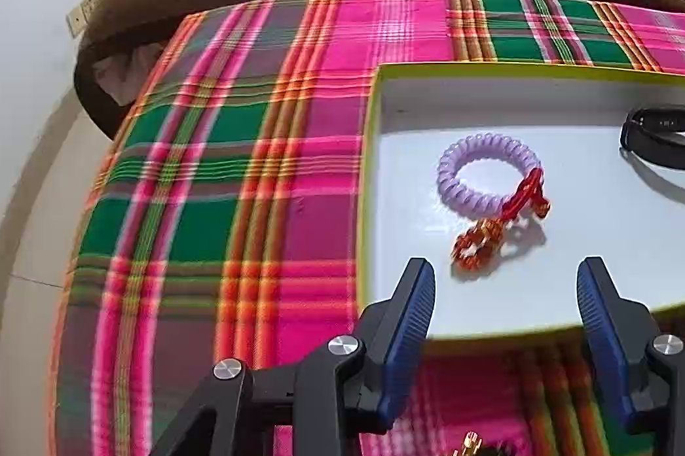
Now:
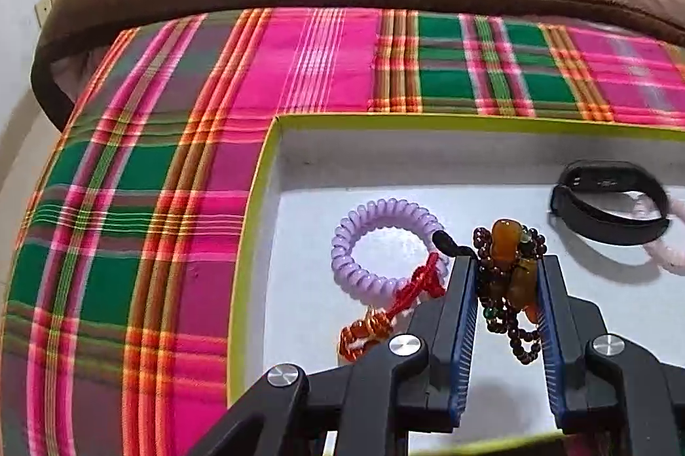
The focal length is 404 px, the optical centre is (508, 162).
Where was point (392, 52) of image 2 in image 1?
[464, 23]
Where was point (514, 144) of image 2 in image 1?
[587, 91]
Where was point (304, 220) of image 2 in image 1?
[404, 155]
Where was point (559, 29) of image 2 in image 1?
[606, 4]
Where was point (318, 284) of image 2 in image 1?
[426, 207]
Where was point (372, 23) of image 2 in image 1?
[440, 0]
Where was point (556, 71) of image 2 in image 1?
[609, 38]
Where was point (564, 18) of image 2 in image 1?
[602, 2]
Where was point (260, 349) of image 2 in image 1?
[374, 264]
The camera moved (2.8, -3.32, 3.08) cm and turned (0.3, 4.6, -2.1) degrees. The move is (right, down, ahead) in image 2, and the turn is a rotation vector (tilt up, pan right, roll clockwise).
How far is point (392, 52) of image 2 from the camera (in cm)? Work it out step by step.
Same point in image 1: (464, 23)
Lens distortion: too large to triangulate
Estimated depth ≈ 28.1 cm
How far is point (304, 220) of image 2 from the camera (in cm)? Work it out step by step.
Same point in image 1: (404, 155)
Lens distortion: too large to triangulate
Estimated depth ≈ 17.7 cm
